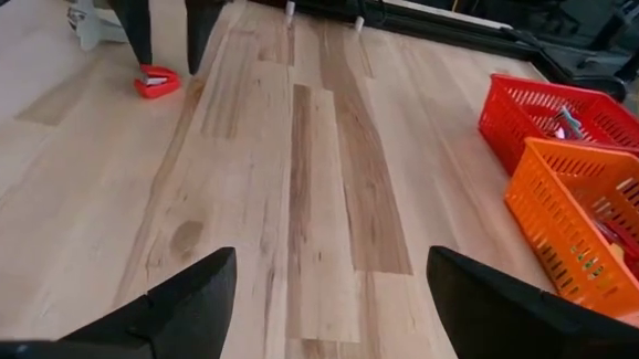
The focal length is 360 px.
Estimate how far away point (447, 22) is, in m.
0.604
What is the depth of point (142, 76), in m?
0.342
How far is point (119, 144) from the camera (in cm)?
27.4
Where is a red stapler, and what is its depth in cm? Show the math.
Location: (158, 83)
Edge pixels: (134, 81), (179, 81)
Span in pixels = 179 − 134 = 45 px
Real span ≈ 3.8 cm
Distance = focal length × real span ÷ span in pixels = 360 × 3.8 ÷ 45 = 30.4 cm
